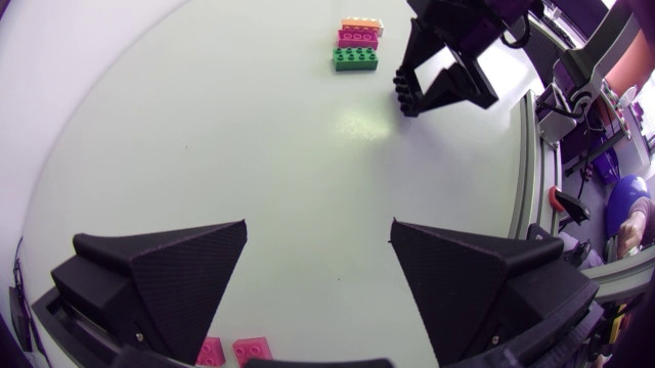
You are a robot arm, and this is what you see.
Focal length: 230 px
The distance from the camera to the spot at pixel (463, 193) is 24.3 centimeters.
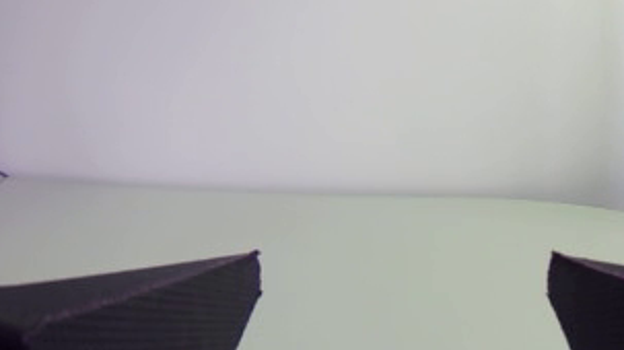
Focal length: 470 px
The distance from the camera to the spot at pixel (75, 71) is 85.2 centimeters.
